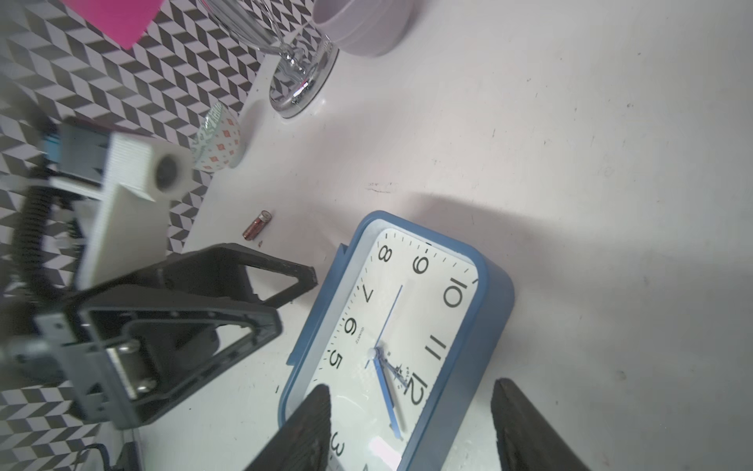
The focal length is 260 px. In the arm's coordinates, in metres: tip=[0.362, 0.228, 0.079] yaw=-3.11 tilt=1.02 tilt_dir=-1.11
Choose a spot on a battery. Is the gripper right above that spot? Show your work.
Battery: at (257, 224)
Spot straight below the gripper: (422, 388)
Gap right in the picture ≈ -0.230 m
Gap up in the picture ≈ 0.156 m
Picture right, in the arm's axes = (cos(yaw), sin(yaw)) = (cos(-3.11), sin(-3.11)) = (-1.000, -0.032)
Picture up, in the arm's axes = (-sin(yaw), cos(yaw)) = (0.032, -1.000)
Move = gap right × picture right + gap up × picture up = -0.230 × (-1.000, -0.032) + 0.156 × (0.032, -1.000) = (0.235, -0.149) m
Goal = tip + move = (0.362, 0.228) + (0.235, -0.149) = (0.597, 0.079) m
Length of the move = √(0.235² + (-0.149)²) = 0.278 m
Lined up (within 0.02 m)? 0.278 ≥ 0.02, so no
